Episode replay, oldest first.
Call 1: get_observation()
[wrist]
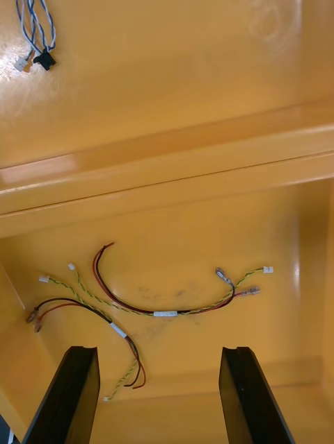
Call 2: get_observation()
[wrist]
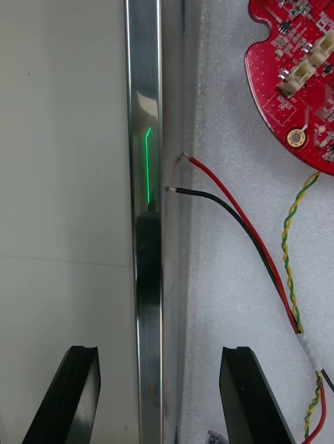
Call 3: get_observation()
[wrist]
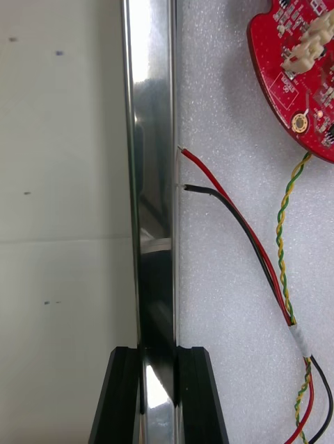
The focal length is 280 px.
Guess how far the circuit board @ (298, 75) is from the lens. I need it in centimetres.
12.4
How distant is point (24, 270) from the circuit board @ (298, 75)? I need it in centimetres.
16.4
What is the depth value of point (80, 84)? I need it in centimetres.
12.0
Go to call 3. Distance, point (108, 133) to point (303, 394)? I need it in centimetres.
21.1
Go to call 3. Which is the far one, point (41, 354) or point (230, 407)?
point (230, 407)
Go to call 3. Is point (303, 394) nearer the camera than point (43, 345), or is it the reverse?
point (43, 345)
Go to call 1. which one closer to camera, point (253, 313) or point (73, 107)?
point (73, 107)
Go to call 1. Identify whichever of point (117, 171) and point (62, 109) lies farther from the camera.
point (62, 109)
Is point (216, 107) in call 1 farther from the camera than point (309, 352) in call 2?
yes
